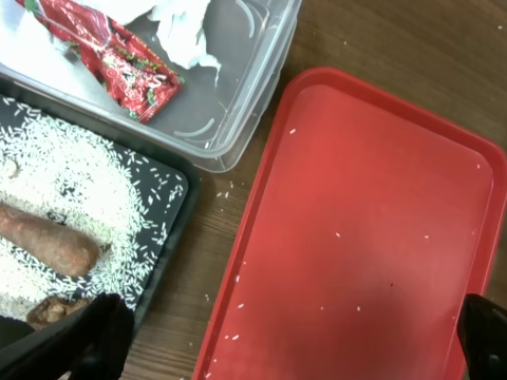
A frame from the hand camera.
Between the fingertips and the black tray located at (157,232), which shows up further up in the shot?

the black tray located at (157,232)

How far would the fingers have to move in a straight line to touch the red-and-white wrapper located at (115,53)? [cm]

28.3

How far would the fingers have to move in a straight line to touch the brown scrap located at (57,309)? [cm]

27.8

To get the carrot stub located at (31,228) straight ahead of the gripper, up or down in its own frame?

down

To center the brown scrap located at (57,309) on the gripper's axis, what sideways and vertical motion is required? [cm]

left by 19.7, down by 14.0

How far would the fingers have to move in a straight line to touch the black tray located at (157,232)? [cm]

24.8

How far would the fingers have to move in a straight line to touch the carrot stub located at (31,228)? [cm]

26.1

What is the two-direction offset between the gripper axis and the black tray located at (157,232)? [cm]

left by 12.5, down by 9.8

